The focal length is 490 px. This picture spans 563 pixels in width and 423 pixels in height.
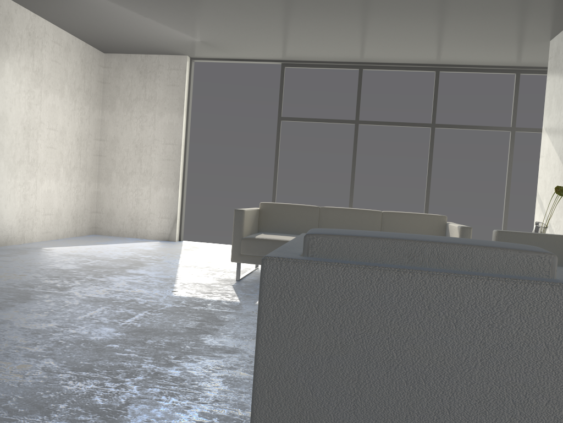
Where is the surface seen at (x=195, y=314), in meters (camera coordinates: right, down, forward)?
(-0.51, 0.61, 2.86)

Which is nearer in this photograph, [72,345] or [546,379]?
[546,379]

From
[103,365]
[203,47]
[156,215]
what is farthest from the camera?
[156,215]

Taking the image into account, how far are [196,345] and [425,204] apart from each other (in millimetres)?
4576

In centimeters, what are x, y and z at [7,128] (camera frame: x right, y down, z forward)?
(-281, -85, 499)

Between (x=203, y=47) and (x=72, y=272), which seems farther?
(x=203, y=47)

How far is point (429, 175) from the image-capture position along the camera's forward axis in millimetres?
6215

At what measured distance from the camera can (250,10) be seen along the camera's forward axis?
4.75 metres

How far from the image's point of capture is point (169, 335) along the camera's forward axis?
2425 millimetres

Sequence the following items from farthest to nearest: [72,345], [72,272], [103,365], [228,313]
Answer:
[72,272]
[228,313]
[72,345]
[103,365]

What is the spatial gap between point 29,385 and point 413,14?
4.31m

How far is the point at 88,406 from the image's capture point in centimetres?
160

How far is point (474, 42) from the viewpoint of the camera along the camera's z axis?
17.1ft

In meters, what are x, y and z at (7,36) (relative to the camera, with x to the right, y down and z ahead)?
(-2.76, -1.76, 4.90)

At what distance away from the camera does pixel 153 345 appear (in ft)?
7.44

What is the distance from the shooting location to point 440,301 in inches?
41.7

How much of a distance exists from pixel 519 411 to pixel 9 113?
5.36 meters

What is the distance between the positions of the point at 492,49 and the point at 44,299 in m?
5.05

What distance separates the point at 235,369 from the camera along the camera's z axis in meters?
2.03

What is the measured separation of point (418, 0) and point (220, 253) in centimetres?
334

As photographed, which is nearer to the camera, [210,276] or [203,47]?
[210,276]

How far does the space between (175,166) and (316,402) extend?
5.77m

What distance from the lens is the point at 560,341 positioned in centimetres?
102
